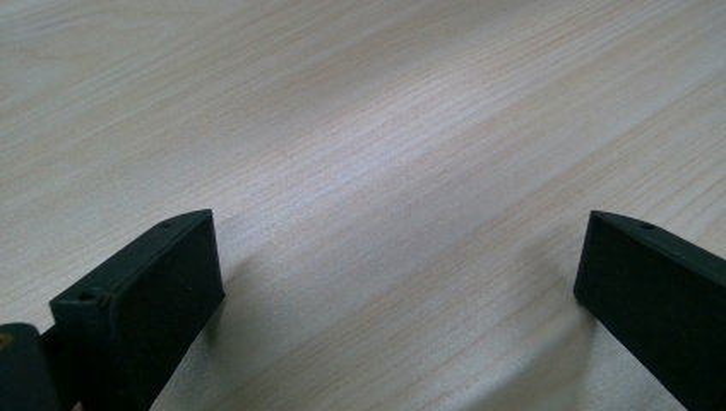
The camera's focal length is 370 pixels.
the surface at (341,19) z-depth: 15 centimeters.
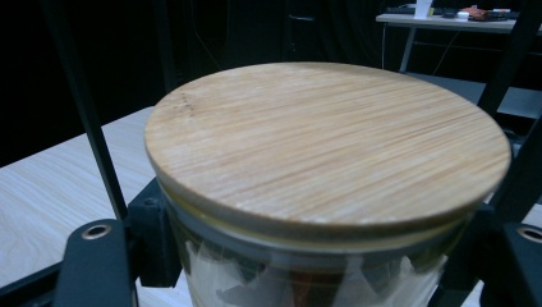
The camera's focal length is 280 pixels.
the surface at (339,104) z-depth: 7 centimeters.
